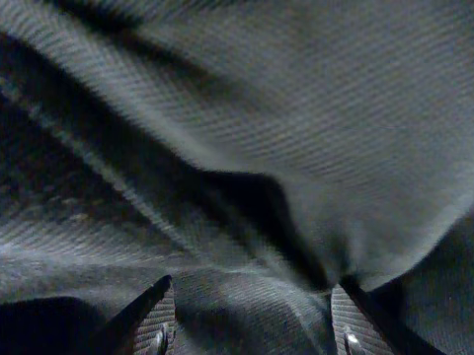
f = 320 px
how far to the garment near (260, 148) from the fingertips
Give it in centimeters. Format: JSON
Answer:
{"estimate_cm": 4.7}
